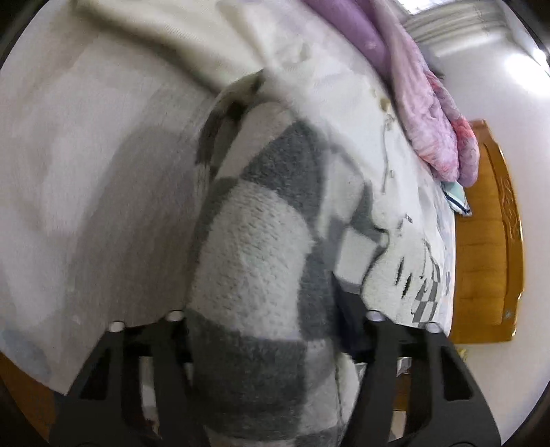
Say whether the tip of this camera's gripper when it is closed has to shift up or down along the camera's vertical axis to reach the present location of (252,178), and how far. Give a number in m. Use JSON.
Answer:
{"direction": "up", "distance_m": 0.053}

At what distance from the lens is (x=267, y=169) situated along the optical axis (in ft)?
0.266

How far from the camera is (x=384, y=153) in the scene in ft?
1.092

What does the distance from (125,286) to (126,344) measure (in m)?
0.077

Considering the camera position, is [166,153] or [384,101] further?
[384,101]

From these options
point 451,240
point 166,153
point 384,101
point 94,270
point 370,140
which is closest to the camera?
point 94,270

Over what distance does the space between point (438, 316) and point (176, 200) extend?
1.072m

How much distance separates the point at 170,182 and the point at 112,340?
0.120 meters

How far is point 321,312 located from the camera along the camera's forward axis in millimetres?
78

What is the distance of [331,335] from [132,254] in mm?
134

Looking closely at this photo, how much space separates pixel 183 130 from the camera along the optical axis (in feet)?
0.511

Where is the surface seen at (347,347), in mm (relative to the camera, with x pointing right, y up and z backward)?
(30, -49, -73)

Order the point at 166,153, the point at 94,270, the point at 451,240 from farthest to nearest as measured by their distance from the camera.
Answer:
the point at 451,240, the point at 166,153, the point at 94,270

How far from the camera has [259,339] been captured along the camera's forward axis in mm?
62

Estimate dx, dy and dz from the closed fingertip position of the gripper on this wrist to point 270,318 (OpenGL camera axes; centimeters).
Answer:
(-0.1, 0.5, 6.5)

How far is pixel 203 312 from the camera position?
0.219 feet

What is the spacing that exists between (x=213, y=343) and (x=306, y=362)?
0.115 feet

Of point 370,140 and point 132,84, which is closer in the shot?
point 132,84

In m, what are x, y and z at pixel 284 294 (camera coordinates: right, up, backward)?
(0.003, -0.023, -0.071)

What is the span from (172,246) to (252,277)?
0.101 metres

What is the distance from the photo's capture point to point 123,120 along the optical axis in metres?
0.124

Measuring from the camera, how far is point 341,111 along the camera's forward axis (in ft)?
0.875

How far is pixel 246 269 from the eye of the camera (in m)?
0.069

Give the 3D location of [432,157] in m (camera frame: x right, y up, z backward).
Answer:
(0.600, 0.261, -0.615)

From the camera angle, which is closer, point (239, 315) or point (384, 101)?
point (239, 315)

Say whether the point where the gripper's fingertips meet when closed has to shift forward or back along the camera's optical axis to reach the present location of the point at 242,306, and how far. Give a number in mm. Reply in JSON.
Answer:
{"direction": "back", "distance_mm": 65}

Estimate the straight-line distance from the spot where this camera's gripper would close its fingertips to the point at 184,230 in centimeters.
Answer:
7.7
